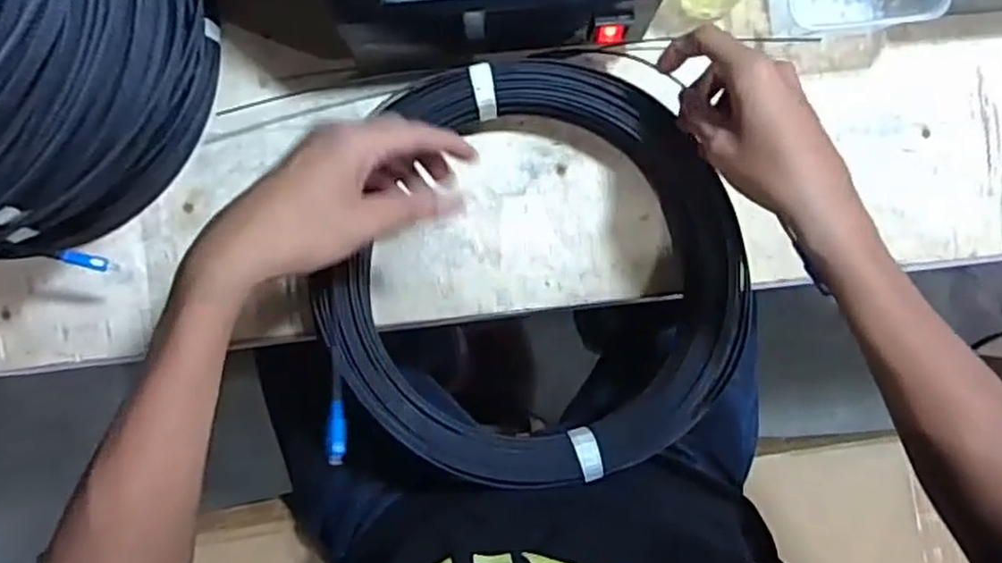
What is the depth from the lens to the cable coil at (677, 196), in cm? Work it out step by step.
Edge pixels: (308, 279), (751, 279)
True size across the view ≈ 33.0 cm
Size in the image = 751 - 308 = 443 px
Focal length ≈ 720 px
Distance from the camera = focal length · true size / size in the image = 720 · 33.0 / 443 = 53.6 cm
